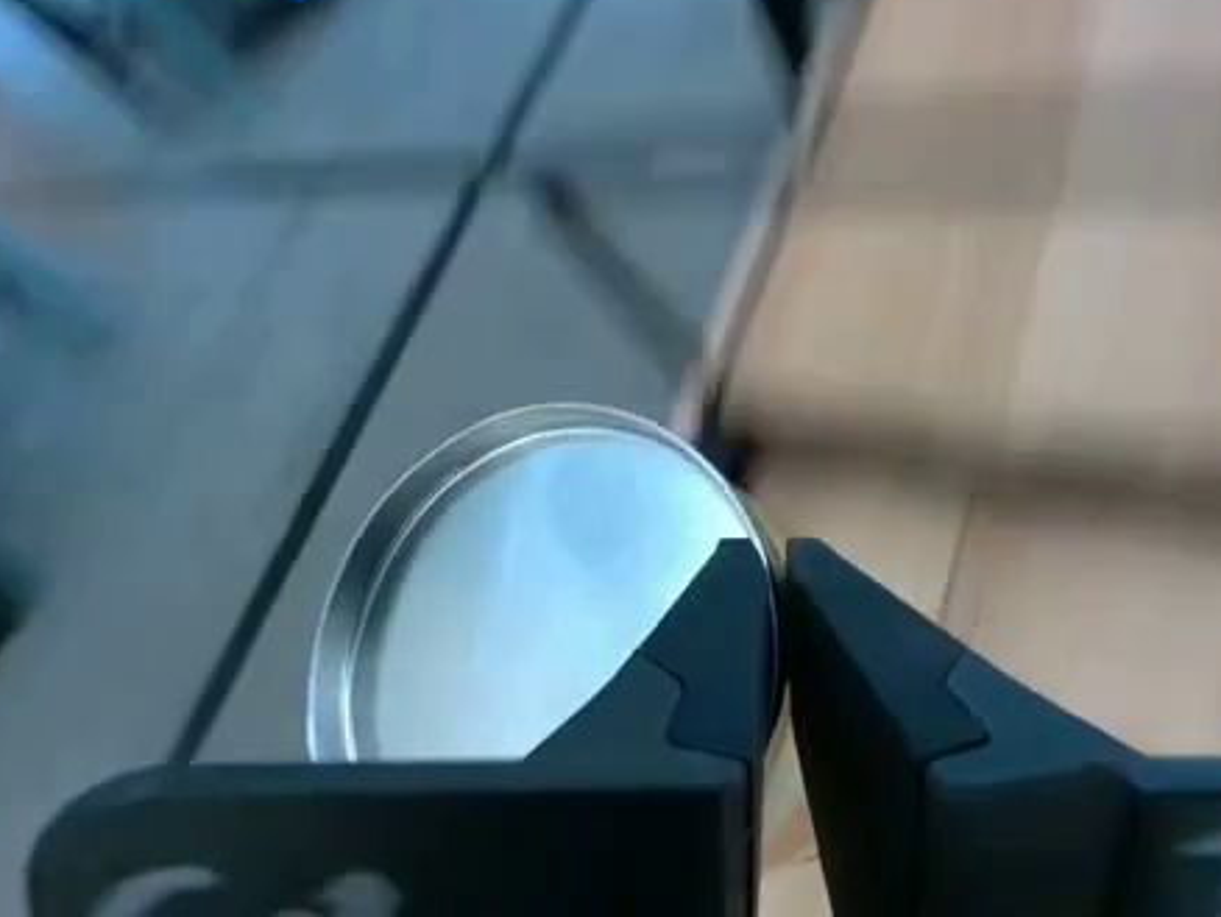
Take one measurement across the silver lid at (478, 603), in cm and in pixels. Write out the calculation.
True span ~ 6.6 cm
Endpoints: (309, 733), (683, 447)
Span in pixels = sqrt((683 - 309)**2 + (733 - 447)**2) = 471 px
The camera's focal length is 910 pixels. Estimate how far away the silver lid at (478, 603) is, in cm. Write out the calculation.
Distance from the camera = focal length * true span / span in pixels = 910 * 6.6 / 471 = 12.8 cm
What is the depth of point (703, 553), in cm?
11.3
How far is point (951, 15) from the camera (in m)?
0.430
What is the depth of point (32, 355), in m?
2.543
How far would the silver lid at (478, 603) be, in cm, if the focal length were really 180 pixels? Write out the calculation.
Distance from the camera = focal length * true span / span in pixels = 180 * 6.6 / 471 = 2.5 cm
